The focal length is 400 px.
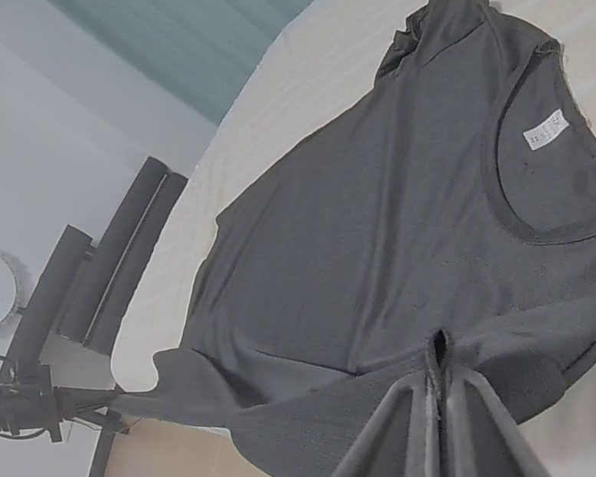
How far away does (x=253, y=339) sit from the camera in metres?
0.427

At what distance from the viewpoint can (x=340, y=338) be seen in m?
0.311

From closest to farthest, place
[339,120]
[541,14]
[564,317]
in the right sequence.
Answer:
[564,317], [541,14], [339,120]

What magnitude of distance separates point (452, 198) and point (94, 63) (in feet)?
9.375

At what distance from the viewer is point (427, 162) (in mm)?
320

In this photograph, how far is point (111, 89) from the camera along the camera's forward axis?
2.518m

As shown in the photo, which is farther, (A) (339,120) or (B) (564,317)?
(A) (339,120)

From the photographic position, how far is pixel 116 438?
2459 mm

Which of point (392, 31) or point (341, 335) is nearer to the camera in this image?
point (341, 335)

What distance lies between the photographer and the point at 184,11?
209.5cm

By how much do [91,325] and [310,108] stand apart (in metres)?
2.097

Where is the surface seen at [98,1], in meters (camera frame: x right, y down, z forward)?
(-1.327, -1.355, 2.194)

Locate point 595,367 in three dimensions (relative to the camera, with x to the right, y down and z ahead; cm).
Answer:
(12.8, 6.5, 14.4)

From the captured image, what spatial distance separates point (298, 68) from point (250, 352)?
72.8 centimetres

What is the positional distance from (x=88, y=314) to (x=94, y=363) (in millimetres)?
425

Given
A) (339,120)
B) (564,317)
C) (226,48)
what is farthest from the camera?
(226,48)

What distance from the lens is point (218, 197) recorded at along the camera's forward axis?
2.904 feet

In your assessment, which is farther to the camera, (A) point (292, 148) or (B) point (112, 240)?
(B) point (112, 240)

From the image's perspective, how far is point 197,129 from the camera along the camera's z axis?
9.348 ft

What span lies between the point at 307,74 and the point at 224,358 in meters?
0.614

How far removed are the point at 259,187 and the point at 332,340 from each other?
38.1 centimetres

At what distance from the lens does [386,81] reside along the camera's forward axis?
45.2 centimetres

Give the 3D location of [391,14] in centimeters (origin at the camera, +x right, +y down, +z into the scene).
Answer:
(14.3, -38.2, 60.2)
